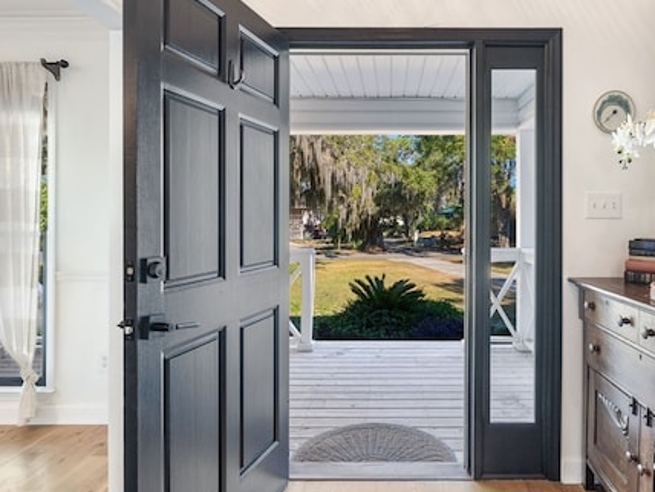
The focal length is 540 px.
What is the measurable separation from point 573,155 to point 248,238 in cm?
152

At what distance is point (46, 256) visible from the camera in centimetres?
358

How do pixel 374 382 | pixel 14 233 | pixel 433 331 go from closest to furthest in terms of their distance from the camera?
pixel 14 233, pixel 374 382, pixel 433 331

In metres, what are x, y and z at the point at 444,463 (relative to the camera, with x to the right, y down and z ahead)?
(0.60, 1.10, 2.71)

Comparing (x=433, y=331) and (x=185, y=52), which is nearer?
(x=185, y=52)

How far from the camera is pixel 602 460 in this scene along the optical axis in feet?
7.09

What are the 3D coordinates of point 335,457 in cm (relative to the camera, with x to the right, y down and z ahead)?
(5, 111, 287)

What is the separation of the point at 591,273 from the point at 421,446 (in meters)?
1.33

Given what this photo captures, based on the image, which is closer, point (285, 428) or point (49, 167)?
point (285, 428)

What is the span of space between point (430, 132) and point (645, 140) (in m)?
3.55

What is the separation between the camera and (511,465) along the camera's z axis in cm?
249

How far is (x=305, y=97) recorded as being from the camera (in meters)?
5.28

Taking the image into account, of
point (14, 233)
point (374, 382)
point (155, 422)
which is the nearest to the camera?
point (155, 422)

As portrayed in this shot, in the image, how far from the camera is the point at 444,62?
392 cm

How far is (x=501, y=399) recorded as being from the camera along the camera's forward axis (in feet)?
8.25

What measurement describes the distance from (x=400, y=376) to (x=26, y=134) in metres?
3.17

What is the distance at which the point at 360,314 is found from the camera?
6842 millimetres

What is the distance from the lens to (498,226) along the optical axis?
249cm

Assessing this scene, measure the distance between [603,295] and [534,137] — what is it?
32.0 inches

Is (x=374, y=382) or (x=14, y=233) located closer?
(x=14, y=233)

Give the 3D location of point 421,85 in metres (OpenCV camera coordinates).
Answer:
(0.85, -1.44, 4.70)

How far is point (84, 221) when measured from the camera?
11.6 ft

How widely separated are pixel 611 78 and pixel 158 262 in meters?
2.12
